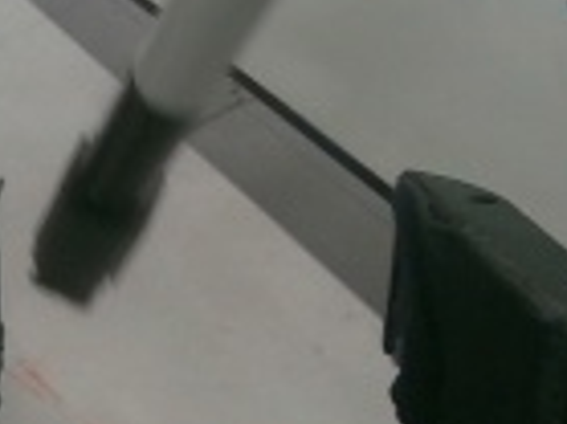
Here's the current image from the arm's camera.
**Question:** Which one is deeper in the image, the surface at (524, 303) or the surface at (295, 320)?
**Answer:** the surface at (295, 320)

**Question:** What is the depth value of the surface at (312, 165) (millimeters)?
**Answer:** 242 millimetres

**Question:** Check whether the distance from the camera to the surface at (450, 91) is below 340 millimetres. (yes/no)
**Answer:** yes

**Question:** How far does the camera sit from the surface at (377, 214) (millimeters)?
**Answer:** 231 millimetres

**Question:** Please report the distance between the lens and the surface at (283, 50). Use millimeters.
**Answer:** 215 millimetres

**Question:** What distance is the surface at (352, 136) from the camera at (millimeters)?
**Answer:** 202 millimetres

